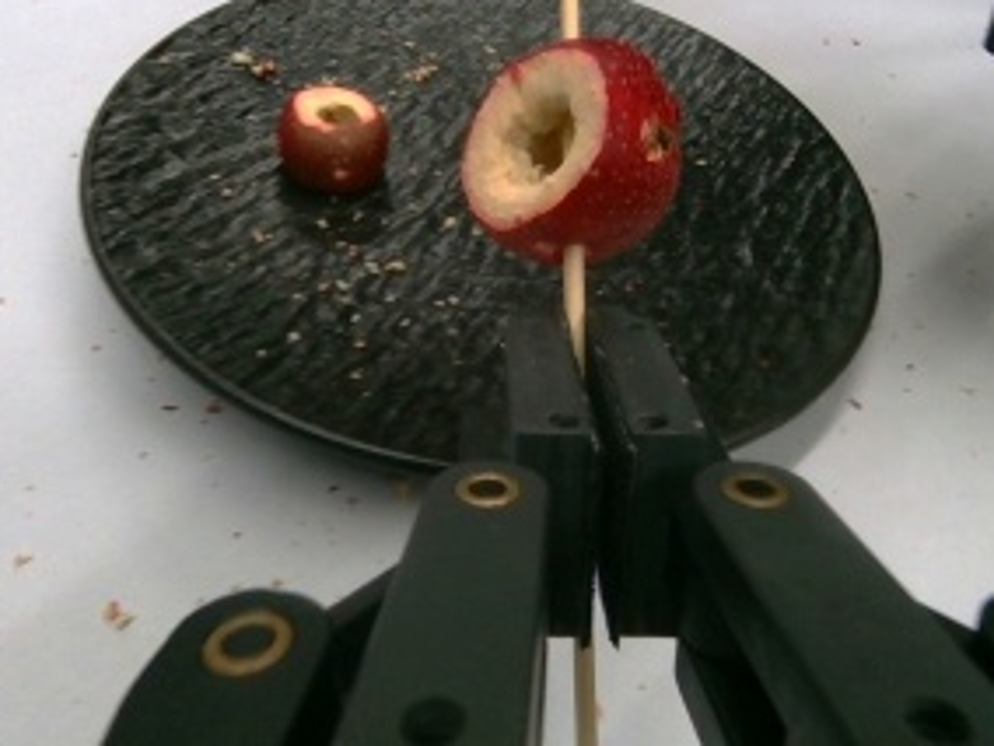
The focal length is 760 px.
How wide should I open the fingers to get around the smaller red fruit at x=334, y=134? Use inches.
roughly 1.1 inches
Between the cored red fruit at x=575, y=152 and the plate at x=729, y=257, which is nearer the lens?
I'd say the cored red fruit.
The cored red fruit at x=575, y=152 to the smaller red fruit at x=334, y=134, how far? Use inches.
I get 4.8 inches.
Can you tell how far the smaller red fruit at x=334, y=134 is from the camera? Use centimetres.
Estimated at 19.4 centimetres.
